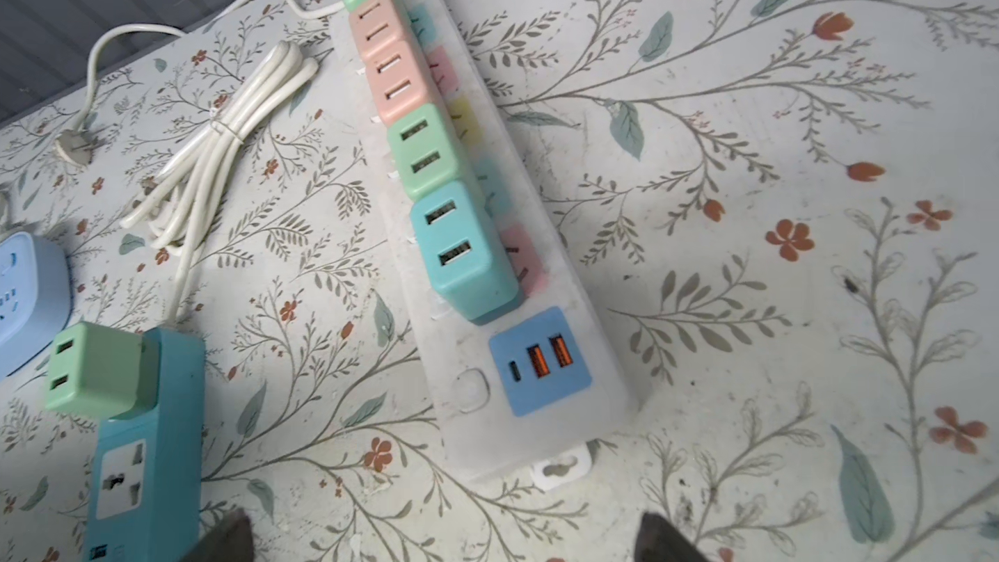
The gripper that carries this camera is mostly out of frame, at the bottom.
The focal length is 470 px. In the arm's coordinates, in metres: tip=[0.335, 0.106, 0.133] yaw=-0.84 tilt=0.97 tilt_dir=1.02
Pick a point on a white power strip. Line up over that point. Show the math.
White power strip: pixel (493, 440)
Spot straight below the gripper: (551, 524)
Error right in the image: about -0.014 m
Error up in the image: about 0.029 m
Image right, in the arm's axes = (cos(yaw), sin(yaw)) = (cos(-0.84), sin(-0.84)) = (0.667, -0.745)
Image up, in the arm's axes = (-sin(yaw), cos(yaw)) = (0.745, 0.667)
Move = error right * image right + error up * image up = -0.014 * (0.667, -0.745) + 0.029 * (0.745, 0.667) = (0.012, 0.030) m
New position = tip + move = (0.335, 0.106) + (0.012, 0.030) = (0.347, 0.136) m
Length of the move = sqrt(0.012^2 + 0.030^2) = 0.032 m
Lined up before moving (within 0.02 m)? 0.032 >= 0.02, so no
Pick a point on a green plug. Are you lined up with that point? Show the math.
Green plug: pixel (104, 362)
Spot straight below the gripper: (551, 524)
Error right in the image: about -0.216 m
Error up in the image: about 0.072 m
Image right, in the arm's axes = (cos(yaw), sin(yaw)) = (cos(-0.84), sin(-0.84)) = (0.667, -0.745)
Image up, in the arm's axes = (-sin(yaw), cos(yaw)) = (0.745, 0.667)
Move = error right * image right + error up * image up = -0.216 * (0.667, -0.745) + 0.072 * (0.745, 0.667) = (-0.090, 0.209) m
New position = tip + move = (0.335, 0.106) + (-0.090, 0.209) = (0.245, 0.315) m
Length of the move = sqrt((-0.090)^2 + 0.209^2) = 0.228 m
Lined up (within 0.02 m)? 0.228 >= 0.02, so no
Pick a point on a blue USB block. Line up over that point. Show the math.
Blue USB block: pixel (140, 535)
Spot straight below the gripper: (551, 524)
Error right in the image: about -0.206 m
Error up in the image: about -0.005 m
Image right, in the arm's axes = (cos(yaw), sin(yaw)) = (cos(-0.84), sin(-0.84)) = (0.667, -0.745)
Image up, in the arm's axes = (-sin(yaw), cos(yaw)) = (0.745, 0.667)
Move = error right * image right + error up * image up = -0.206 * (0.667, -0.745) + (-0.005) * (0.745, 0.667) = (-0.141, 0.150) m
New position = tip + move = (0.335, 0.106) + (-0.141, 0.150) = (0.194, 0.256) m
Length of the move = sqrt((-0.141)^2 + 0.150^2) = 0.206 m
Lined up before moving (within 0.02 m)? 0.206 >= 0.02, so no
